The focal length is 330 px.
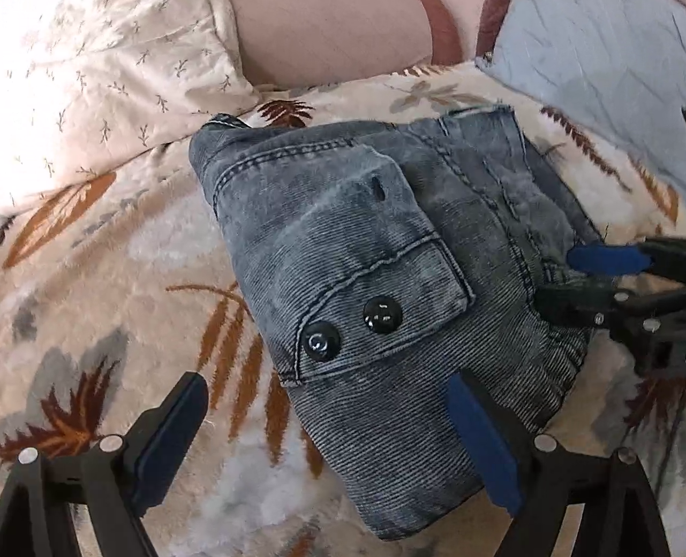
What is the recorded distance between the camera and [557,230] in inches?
6.40

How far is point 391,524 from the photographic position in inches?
3.37

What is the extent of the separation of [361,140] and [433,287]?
9.5 centimetres

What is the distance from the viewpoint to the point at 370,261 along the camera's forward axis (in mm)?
120

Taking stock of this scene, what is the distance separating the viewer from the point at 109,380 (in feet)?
0.462

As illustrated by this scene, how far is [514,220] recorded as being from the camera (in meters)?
0.151

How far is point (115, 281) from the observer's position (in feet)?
0.607

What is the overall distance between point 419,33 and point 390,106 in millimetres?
254

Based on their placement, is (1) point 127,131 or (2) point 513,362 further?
(1) point 127,131

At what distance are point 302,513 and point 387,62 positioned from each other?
0.572 metres

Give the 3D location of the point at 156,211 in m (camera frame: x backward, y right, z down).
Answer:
(-0.225, -0.145, -0.053)

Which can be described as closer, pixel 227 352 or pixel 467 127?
pixel 227 352

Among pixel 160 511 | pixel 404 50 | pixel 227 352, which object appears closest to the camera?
pixel 160 511

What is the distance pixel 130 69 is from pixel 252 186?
0.263 meters

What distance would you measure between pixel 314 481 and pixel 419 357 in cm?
6.6

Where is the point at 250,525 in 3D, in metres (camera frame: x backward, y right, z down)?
(-0.100, -0.035, 0.099)

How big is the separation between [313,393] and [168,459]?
55 mm

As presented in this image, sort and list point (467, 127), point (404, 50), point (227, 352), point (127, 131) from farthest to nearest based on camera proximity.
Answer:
point (404, 50), point (127, 131), point (467, 127), point (227, 352)

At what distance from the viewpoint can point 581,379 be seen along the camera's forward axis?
0.447 feet

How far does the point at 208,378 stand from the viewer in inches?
5.81

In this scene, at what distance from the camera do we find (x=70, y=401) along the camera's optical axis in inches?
5.06

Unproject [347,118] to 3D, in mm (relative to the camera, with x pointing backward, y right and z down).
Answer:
(-319, 7, -169)

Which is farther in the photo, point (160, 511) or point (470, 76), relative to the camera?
point (470, 76)
